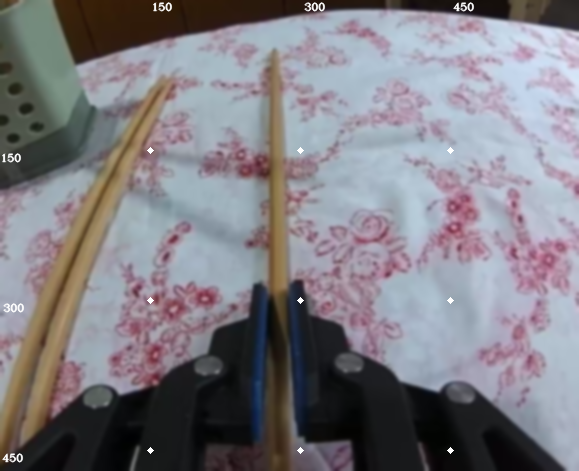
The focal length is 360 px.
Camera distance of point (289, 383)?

The camera is 11.6 cm from point (289, 383).

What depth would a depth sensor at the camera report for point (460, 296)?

About 13.0 cm from the camera.

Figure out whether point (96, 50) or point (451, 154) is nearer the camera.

The closer one is point (451, 154).

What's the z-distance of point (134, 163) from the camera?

Its depth is about 18.6 cm.

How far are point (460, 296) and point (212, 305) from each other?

About 9.7 cm, straight-line.

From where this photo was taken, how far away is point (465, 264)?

About 13.8 cm.

